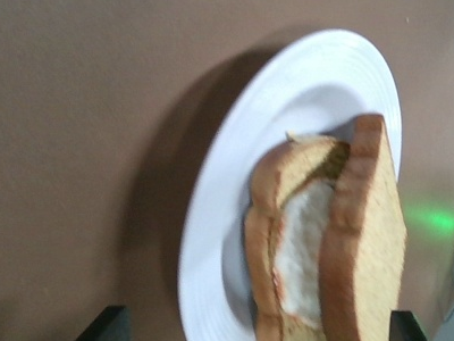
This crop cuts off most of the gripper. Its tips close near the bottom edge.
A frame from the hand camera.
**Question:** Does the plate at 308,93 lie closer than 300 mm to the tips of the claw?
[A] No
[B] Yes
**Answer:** B

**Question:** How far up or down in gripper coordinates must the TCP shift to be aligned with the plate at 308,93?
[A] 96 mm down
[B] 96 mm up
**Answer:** B

